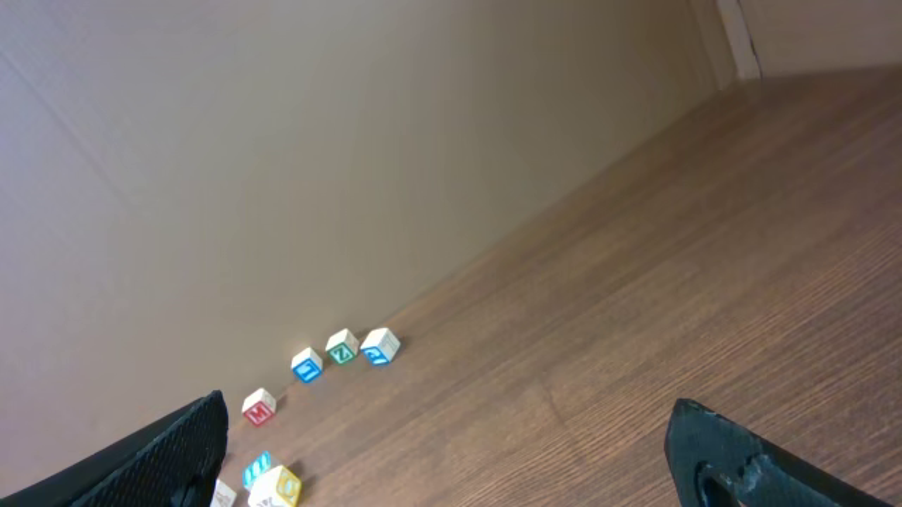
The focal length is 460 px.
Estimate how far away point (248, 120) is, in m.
0.552
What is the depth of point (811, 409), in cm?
24.2
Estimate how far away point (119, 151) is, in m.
0.533
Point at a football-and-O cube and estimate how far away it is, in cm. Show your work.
Location: (276, 486)
Edge pixels: (252, 486), (300, 486)
Size in the image = 300 - 252 = 48 px
Real size: about 4.2 cm
Distance = focal length * real size / size in the image = 460 * 4.2 / 48 = 40.2 cm
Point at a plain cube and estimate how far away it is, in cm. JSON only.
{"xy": [343, 345], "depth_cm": 60.0}
